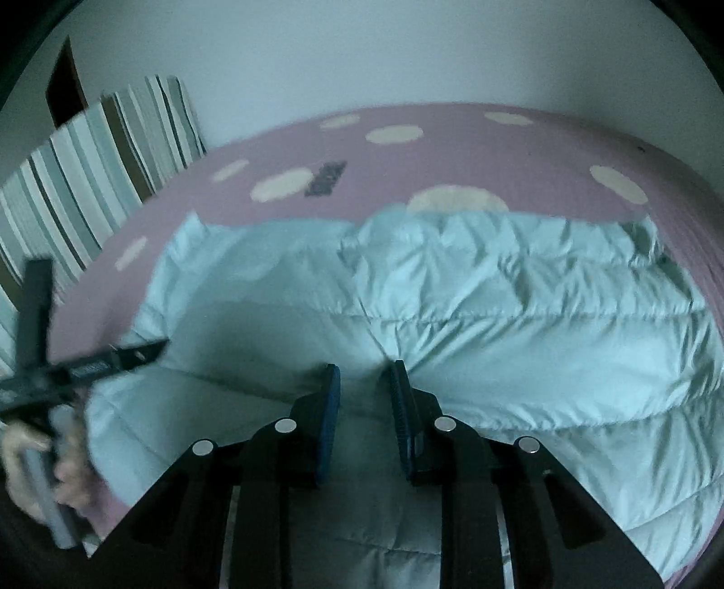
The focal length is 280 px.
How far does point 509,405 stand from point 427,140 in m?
0.434

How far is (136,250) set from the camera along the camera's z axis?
42.0 centimetres

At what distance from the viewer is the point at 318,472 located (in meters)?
0.063

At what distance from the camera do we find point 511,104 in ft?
1.651

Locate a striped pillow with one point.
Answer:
[82,181]

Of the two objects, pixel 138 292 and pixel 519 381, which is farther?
pixel 138 292

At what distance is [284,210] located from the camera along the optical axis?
0.336 meters

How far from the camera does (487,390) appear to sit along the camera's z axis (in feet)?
0.371

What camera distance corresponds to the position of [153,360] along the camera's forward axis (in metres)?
0.148

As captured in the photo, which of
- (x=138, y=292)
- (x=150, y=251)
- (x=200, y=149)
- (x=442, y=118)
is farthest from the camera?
(x=200, y=149)

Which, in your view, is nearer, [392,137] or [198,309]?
[198,309]

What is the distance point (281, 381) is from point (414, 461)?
0.086 metres

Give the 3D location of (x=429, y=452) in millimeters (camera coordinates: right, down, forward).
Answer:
(18, 43, 69)

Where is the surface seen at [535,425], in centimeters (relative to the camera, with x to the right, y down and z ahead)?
(7.6, 5.6, 10.0)

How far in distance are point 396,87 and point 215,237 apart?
642 millimetres

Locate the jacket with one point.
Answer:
(521, 308)

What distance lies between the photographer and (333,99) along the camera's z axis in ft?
2.092

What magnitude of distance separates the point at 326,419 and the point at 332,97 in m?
0.831

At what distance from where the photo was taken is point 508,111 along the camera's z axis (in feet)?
1.570

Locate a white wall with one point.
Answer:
[362, 55]

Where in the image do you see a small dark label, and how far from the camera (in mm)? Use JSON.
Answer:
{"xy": [326, 179], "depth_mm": 371}
